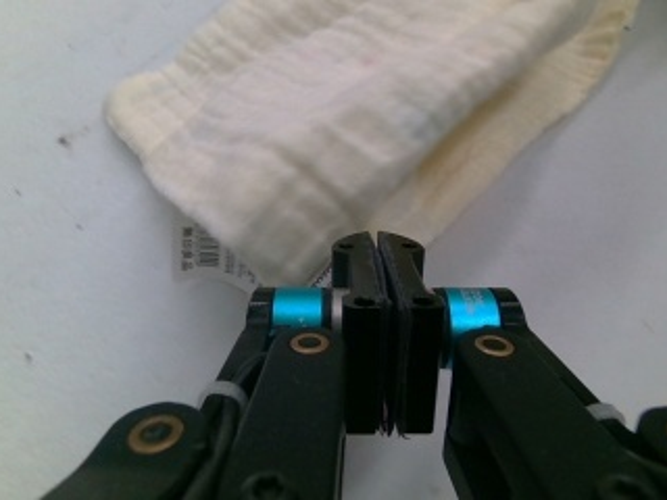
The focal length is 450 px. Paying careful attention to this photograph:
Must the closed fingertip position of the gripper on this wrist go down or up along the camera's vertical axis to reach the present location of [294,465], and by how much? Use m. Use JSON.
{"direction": "down", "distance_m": 0.016}

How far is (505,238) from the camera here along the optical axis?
157 millimetres

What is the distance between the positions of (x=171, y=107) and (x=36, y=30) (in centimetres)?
9.2

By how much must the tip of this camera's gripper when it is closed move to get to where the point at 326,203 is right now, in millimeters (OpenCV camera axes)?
(-11, -22, 22)

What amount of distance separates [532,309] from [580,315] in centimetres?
1.5

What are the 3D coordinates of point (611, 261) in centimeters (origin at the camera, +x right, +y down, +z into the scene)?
(9.4, 0.4, 15.3)

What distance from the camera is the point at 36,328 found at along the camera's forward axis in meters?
0.145

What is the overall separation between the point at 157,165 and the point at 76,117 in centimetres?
5.0

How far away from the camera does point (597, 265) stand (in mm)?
152

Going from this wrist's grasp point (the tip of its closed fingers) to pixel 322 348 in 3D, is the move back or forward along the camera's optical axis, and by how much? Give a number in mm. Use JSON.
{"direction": "back", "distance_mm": 43}

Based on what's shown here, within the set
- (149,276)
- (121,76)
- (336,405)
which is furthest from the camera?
(121,76)

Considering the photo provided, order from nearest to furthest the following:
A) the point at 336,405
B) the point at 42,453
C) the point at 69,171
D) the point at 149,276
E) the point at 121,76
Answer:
1. the point at 336,405
2. the point at 42,453
3. the point at 149,276
4. the point at 69,171
5. the point at 121,76

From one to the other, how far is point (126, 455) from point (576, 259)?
0.486ft

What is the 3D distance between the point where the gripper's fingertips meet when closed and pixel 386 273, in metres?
0.019

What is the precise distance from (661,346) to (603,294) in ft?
0.072

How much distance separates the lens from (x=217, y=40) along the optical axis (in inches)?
7.67

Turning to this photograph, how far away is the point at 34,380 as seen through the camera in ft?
0.449

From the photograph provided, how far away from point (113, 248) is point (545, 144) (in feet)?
0.542

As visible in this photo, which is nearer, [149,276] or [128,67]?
[149,276]

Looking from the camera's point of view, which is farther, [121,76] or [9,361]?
[121,76]

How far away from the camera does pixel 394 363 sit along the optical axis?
8.3 cm

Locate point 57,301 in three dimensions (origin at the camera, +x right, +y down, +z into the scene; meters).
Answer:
(-0.092, 0.017, 0.149)

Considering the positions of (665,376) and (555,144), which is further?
(555,144)

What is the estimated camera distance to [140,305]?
0.148m

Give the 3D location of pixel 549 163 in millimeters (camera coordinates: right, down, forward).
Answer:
(82, -33, 172)

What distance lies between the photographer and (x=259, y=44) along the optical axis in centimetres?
19.3

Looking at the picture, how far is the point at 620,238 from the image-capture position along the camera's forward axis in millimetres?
157
